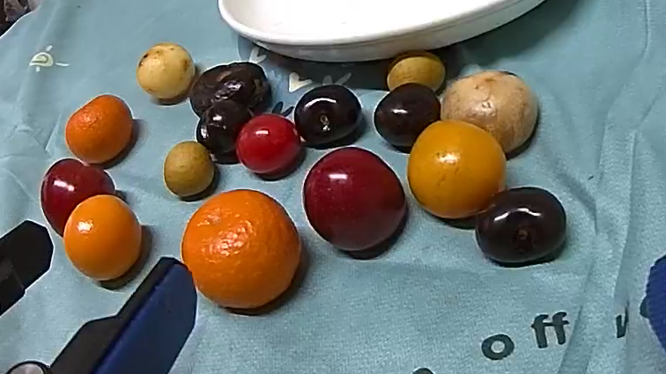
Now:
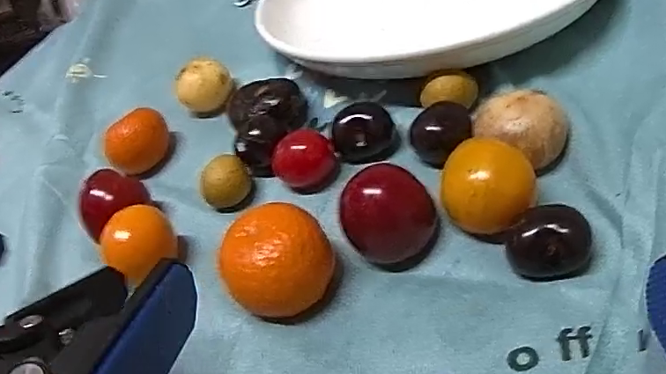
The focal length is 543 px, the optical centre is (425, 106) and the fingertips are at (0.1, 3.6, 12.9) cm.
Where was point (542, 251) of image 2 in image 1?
[514, 235]
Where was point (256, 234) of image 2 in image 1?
[220, 222]
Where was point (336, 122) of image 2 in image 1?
[301, 106]
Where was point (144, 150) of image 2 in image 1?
[106, 138]
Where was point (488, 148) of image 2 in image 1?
[456, 130]
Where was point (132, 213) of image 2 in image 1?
[95, 203]
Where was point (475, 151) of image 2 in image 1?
[443, 134]
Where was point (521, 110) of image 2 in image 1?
[490, 91]
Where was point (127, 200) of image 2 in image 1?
[90, 190]
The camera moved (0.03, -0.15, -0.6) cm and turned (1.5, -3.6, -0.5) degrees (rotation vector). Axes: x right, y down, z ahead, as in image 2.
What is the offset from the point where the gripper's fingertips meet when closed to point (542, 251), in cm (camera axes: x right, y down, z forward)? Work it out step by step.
Match in image 1: (514, 235)
Lens distortion: small
Without the rotation = (514, 235) rotated by (-1.5, 3.6, 0.5) degrees = (549, 253)
Shift in x = 549 - 542 = 7 px, too small to triangulate
Depth by eye ≈ 17.9 cm
Right of the camera ≈ 4.0 cm
Down from the camera ≈ 5.0 cm
Offset = (right, down, depth) - fingertips = (4.0, 5.0, 17.9) - (0.1, 3.6, 12.9) = (3.9, 1.4, 5.0) cm
Is that point where the fingertips would close? no
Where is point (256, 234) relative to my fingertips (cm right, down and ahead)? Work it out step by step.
Match in image 1: (220, 222)
Lens distortion: too large to triangulate
Depth by eye ≈ 19.1 cm
Right of the camera ≈ -6.3 cm
Down from the camera ≈ 4.7 cm
Offset = (right, down, depth) - fingertips = (-6.3, 4.7, 19.1) - (0.1, 3.6, 12.9) = (-6.4, 1.1, 6.2) cm
Is that point where the fingertips would close? no
